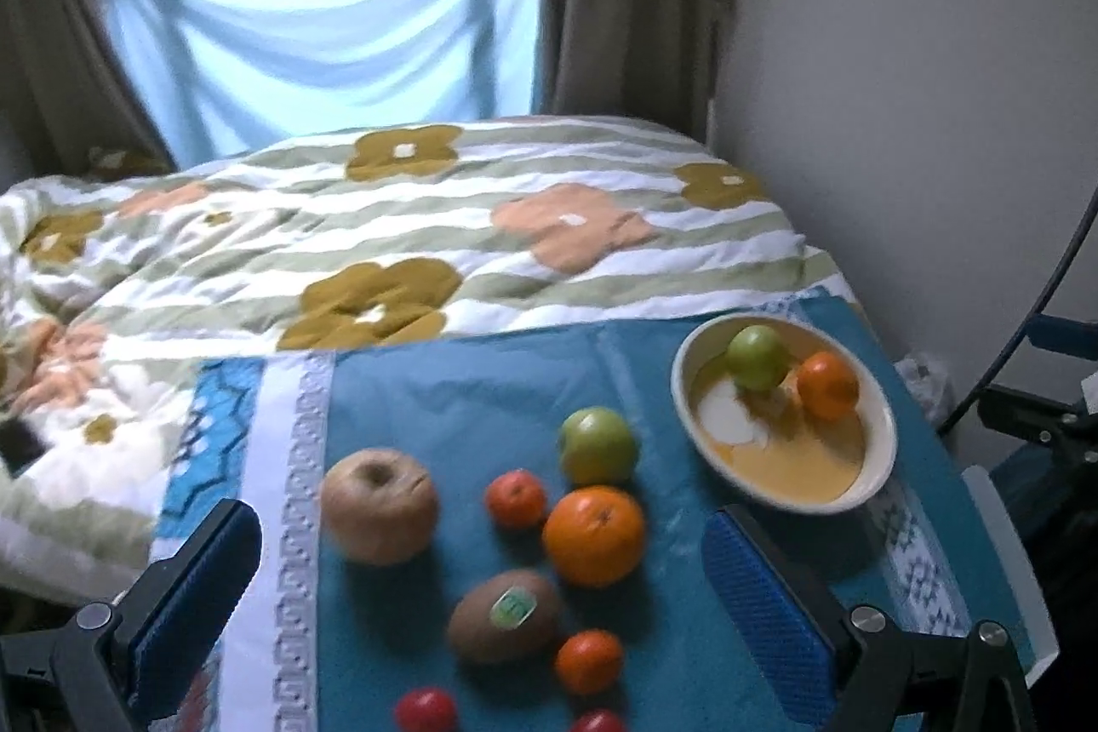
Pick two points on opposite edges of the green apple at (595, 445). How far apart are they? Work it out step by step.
Real size ≈ 5.0 cm
Edge pixels: (560, 448), (637, 442)
Size in the image = √((637 - 560)² + (448 - 442)²) = 77 px
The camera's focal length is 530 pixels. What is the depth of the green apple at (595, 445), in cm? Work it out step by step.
Distance = focal length · real size / size in the image = 530 · 5.0 / 77 = 34.4 cm
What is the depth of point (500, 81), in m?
1.46
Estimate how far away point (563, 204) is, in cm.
95.9
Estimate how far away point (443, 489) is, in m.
0.35
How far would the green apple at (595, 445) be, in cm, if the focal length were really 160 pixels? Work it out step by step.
Distance = focal length · real size / size in the image = 160 · 5.0 / 77 = 10.4 cm
